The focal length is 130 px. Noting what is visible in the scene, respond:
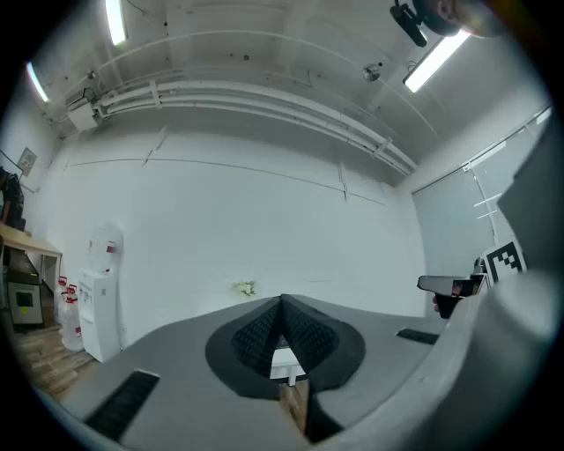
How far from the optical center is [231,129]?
153.9 cm

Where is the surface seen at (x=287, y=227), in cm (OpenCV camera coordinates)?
(5.0, 2.3, 130.8)

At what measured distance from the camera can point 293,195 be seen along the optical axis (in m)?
1.44

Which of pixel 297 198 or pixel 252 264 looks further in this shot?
pixel 297 198

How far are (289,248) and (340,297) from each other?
29.72 inches

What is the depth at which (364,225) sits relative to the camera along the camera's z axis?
5.239ft

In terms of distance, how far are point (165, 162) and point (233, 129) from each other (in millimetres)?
1002

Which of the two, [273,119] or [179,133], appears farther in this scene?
[273,119]

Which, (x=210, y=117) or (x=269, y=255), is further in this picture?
(x=210, y=117)

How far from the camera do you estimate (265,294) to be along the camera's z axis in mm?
1068

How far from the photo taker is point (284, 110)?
122.9 centimetres

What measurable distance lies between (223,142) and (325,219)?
1.58m

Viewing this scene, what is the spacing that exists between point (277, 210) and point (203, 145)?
1.25 m

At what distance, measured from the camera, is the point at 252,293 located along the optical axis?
3.136 feet

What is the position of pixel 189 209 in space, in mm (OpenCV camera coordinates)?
(-882, -154, 1113)

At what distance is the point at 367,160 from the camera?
84.32 inches

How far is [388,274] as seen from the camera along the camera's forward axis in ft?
4.88

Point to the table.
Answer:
(284, 360)
